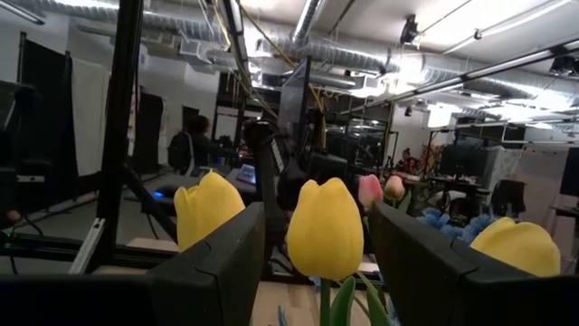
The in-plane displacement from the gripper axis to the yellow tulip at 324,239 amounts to 4 mm right and 21 mm down.
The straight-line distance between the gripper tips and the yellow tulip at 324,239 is 25 mm.
